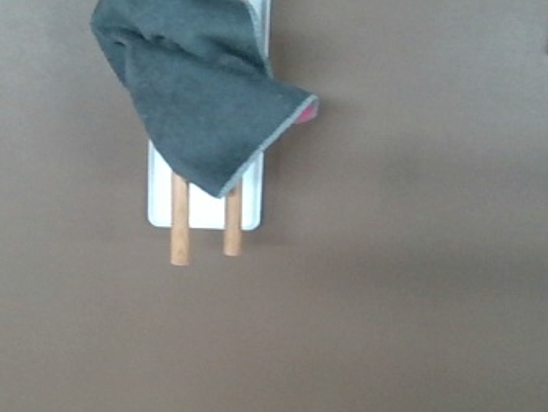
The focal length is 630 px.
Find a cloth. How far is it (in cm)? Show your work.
Pixel: (173, 28)
Edge pixels: (135, 108), (257, 21)
Span in pixels = √((257 − 135)² + (108 − 21)²) = 150 px
Actual span ≈ 10.7 cm
Depth = focal length × actual span / span in pixels = 630 × 10.7 / 150 = 44.9 cm
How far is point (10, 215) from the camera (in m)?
0.610
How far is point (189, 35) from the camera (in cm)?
43.0
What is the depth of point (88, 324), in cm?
63.0
